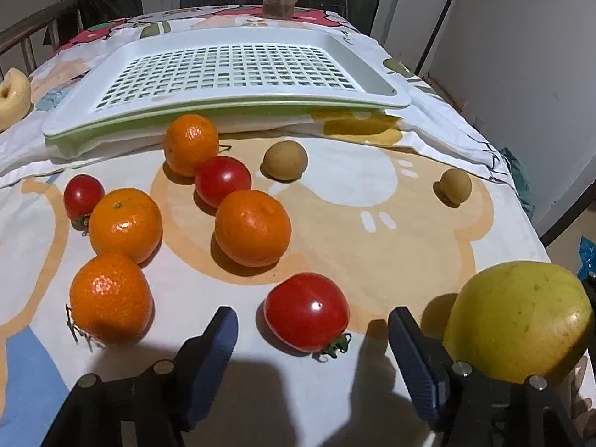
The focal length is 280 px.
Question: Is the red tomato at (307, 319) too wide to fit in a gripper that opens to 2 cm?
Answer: yes

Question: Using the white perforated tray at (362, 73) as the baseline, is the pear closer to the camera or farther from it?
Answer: closer

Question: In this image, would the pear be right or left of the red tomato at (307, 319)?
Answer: right

